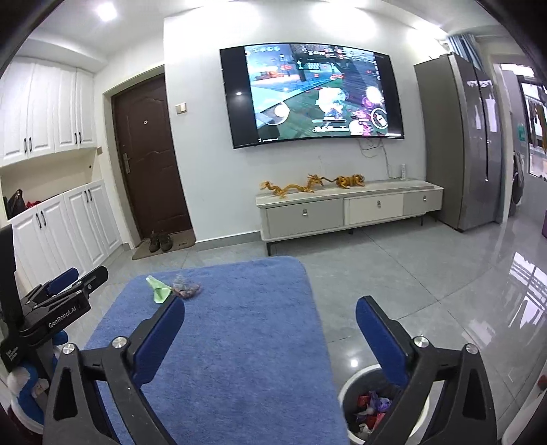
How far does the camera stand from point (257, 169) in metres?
1.619

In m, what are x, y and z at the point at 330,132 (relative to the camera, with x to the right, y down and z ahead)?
(0.484, -0.843, 1.474)

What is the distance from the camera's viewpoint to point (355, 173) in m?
1.704

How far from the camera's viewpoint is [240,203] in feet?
5.664

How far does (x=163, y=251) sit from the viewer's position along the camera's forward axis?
1.952m

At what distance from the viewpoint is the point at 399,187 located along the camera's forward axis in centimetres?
153.4

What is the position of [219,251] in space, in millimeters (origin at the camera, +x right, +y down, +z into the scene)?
(-443, 108, 1803)

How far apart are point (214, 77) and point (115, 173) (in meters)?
1.585

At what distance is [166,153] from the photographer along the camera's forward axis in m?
2.037

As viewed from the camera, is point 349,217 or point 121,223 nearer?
point 349,217

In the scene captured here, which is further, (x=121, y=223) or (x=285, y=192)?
(x=121, y=223)

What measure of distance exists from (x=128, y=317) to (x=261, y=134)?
1.439 meters

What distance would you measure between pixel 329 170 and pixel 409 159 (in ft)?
3.116

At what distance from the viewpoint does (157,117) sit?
1847 mm

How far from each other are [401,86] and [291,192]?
1.647 metres

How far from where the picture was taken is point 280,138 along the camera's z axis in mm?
1464

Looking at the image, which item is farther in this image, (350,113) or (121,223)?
(121,223)

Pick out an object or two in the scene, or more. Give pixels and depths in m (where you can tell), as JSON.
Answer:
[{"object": "white-rimmed trash bin", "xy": [373, 407]}, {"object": "tiled floor", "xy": [427, 274], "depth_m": 1.079}, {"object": "wrapper", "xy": [186, 289], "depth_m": 0.522}, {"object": "green scrap", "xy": [160, 291], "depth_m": 0.498}, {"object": "blue table", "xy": [222, 342], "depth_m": 0.367}]
